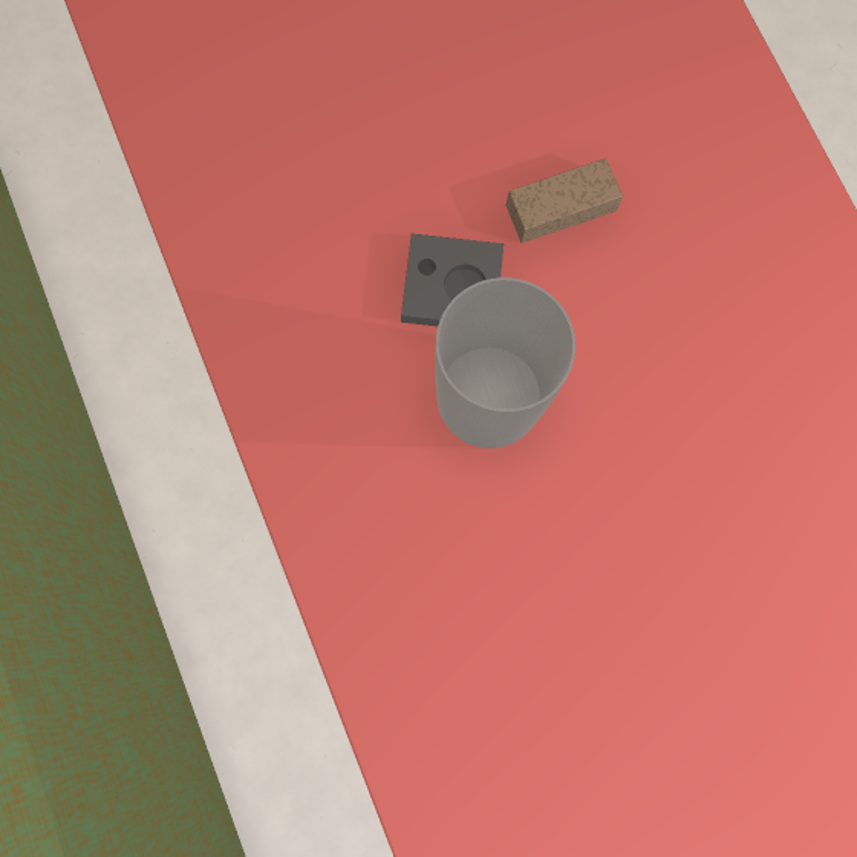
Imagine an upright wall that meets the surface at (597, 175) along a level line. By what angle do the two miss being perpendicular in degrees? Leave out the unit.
0
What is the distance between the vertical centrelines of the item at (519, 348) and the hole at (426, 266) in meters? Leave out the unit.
0.120
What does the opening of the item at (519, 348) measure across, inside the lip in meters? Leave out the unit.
0.093
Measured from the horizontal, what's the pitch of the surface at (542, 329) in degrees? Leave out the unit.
89
